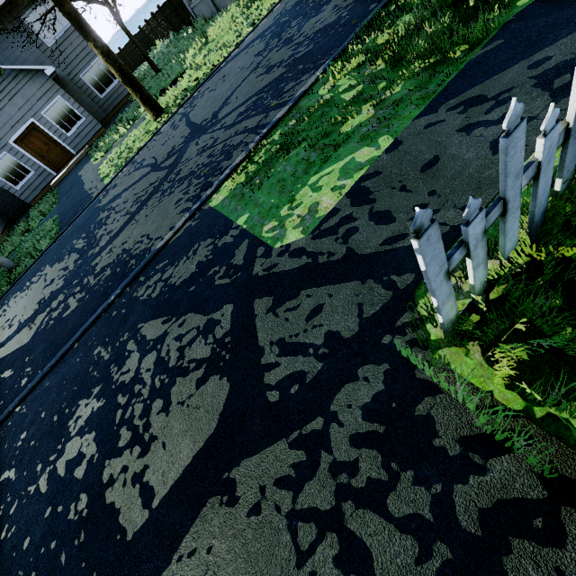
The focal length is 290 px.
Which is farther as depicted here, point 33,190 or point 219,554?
point 33,190

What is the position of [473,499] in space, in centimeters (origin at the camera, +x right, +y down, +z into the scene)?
(85, 97, 132)

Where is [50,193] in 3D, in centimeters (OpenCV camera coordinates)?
(-1217, -483, 1478)

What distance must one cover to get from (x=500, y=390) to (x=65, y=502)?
12.7 ft

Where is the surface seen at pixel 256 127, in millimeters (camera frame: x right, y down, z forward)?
(-611, -3072, 5508)

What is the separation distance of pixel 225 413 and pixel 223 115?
22.9ft

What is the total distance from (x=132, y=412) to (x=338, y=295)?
8.02 ft

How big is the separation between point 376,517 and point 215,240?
340 cm

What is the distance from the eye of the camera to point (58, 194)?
13719 millimetres

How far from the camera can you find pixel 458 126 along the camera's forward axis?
103 inches

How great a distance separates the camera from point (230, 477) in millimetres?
2047

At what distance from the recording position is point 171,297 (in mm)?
3797

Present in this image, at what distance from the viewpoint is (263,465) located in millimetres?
1967

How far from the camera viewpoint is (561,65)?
2.40 m

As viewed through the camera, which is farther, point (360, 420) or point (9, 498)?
point (9, 498)

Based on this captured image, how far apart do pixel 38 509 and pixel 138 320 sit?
216 cm

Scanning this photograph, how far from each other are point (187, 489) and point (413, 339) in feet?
6.55

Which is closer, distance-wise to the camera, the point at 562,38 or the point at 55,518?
the point at 562,38

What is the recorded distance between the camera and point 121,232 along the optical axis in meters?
6.51

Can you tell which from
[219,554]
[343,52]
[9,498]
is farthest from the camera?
[343,52]

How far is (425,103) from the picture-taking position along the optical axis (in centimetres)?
306

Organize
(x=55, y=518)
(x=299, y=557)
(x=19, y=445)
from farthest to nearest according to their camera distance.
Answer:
(x=19, y=445)
(x=55, y=518)
(x=299, y=557)

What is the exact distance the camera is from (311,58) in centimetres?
576
